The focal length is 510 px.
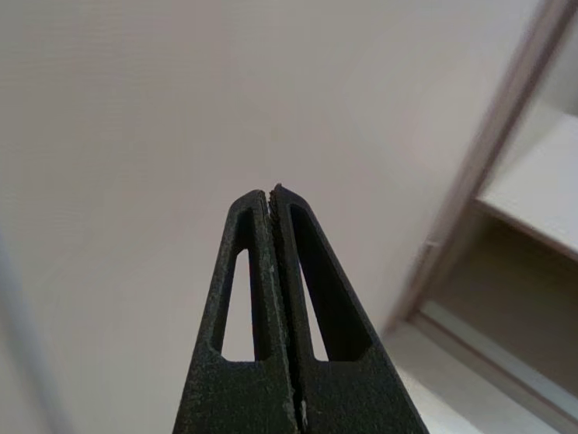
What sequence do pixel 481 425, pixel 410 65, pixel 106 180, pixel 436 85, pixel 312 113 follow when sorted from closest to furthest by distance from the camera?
pixel 106 180
pixel 312 113
pixel 410 65
pixel 436 85
pixel 481 425

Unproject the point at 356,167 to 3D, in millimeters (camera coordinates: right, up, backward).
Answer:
(63, 47, -500)

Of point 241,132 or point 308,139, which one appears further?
point 308,139

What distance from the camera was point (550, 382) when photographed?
114.5 cm

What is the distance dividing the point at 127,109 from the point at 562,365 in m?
1.214

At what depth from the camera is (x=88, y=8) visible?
18.4 centimetres

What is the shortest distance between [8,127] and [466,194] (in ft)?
2.915

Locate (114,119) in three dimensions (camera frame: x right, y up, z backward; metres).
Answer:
(-0.079, 0.044, -0.221)

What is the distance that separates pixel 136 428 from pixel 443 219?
745 mm

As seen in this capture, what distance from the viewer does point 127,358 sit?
33.5 cm

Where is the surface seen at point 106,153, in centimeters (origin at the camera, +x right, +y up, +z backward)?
(-8.5, 3.0, -22.8)

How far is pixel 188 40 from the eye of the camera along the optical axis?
23.4cm

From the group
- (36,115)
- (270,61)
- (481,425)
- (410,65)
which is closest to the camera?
(36,115)

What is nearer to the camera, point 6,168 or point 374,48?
point 6,168

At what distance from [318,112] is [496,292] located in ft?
3.474

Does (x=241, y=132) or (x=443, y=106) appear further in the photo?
(x=443, y=106)

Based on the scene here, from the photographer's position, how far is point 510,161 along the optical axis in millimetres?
1004

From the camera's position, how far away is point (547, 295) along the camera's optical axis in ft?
4.249

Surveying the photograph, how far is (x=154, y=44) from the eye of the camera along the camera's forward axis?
219mm

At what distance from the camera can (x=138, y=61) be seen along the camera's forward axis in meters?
0.217

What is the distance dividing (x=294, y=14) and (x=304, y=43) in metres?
0.025

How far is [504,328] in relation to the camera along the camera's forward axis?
1.219 m

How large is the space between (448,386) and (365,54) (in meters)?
0.968
